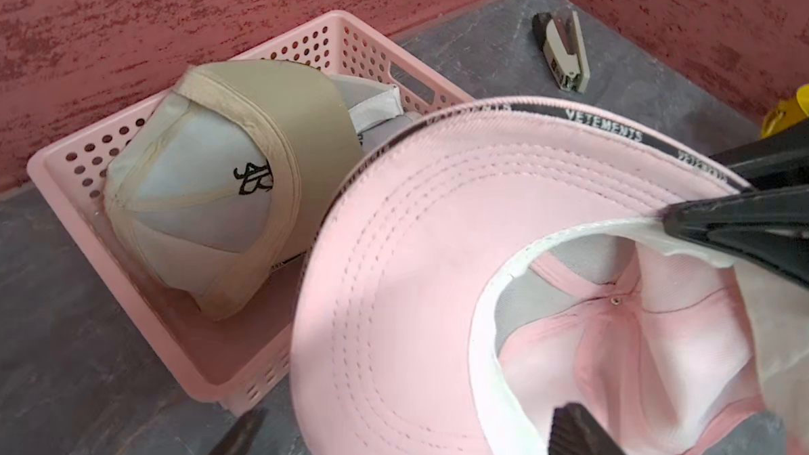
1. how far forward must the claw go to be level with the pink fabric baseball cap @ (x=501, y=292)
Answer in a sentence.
Moving straight along its axis, the tool tip reaches the level of the pink fabric baseball cap @ (x=501, y=292) after 89 mm.
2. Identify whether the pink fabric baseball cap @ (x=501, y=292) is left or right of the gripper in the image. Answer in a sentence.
Relative to my fingers, the pink fabric baseball cap @ (x=501, y=292) is on my right.
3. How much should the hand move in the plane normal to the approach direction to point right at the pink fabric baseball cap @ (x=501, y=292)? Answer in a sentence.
The sideways and vertical offset from the gripper's axis to the pink fabric baseball cap @ (x=501, y=292) is 38 mm right and 43 mm down.
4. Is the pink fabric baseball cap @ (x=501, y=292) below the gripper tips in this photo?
No.
